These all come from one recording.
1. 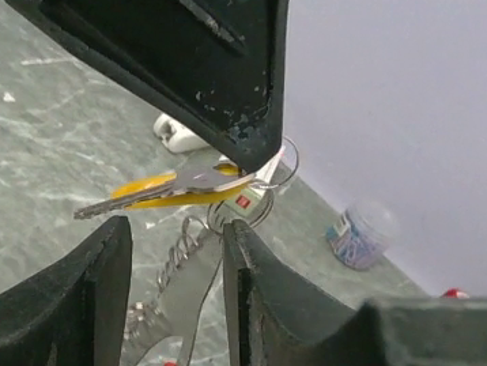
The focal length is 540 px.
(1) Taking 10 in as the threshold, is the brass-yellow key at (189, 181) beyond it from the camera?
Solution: No
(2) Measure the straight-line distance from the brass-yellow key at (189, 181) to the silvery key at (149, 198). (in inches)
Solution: About 0.6 in
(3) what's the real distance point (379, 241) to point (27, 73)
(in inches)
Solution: About 15.6 in
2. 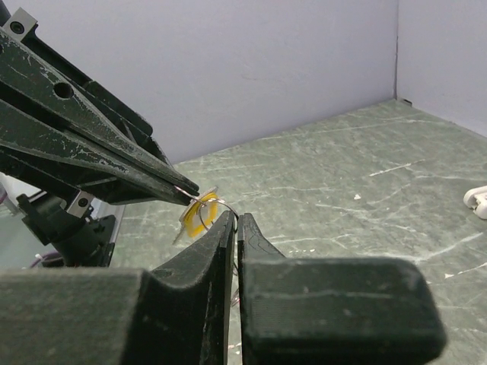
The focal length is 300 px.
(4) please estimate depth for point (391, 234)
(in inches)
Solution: About 16.5 in
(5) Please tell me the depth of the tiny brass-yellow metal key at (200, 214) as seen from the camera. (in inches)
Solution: About 6.0 in
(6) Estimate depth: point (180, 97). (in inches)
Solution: About 27.7 in
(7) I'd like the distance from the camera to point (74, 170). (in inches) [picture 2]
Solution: About 6.8 in
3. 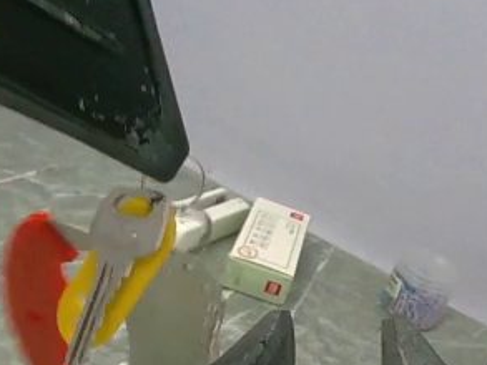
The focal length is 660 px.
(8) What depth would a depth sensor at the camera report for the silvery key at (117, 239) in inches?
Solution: About 6.8 in
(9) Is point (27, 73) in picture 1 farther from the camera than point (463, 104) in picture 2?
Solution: No
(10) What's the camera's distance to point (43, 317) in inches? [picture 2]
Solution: About 1.2 in
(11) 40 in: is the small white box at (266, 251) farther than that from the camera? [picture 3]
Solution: No
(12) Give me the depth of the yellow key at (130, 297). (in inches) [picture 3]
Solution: About 6.9 in
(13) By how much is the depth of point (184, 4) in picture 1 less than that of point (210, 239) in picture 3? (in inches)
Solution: 19.2 in
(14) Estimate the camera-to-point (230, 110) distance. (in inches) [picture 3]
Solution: About 28.9 in
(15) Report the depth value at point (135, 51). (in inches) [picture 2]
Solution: About 25.1 in
